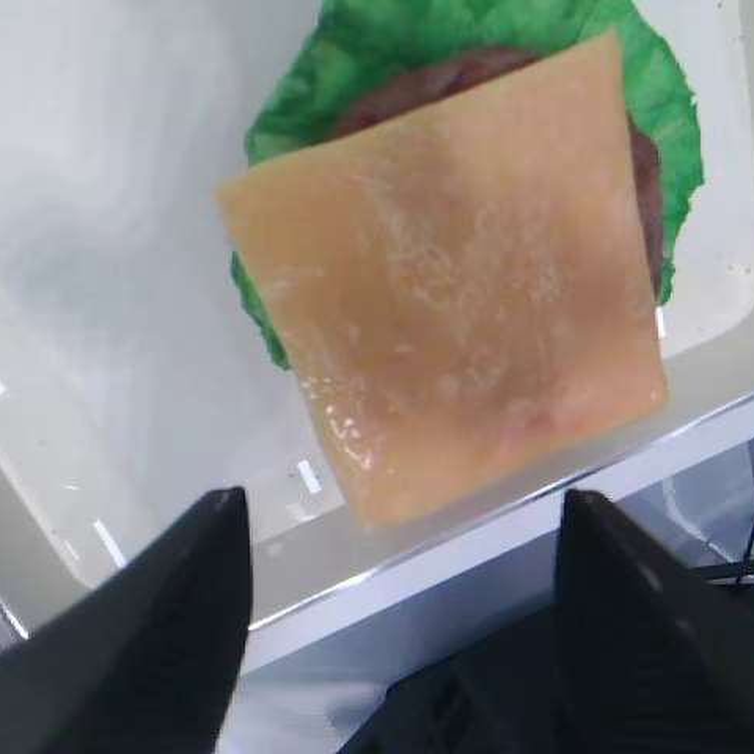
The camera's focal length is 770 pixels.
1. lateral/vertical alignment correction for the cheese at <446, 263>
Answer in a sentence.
The in-plane displacement between the gripper axis and the cheese at <446, 263> amounts to 0.009 metres right and 0.027 metres up.
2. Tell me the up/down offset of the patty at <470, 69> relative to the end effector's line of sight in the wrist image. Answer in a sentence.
The TCP, moving up or down in the tool frame to center on the patty at <470, 69>, needs to go 0.065 metres up.
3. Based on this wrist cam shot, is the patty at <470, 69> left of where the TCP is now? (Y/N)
N
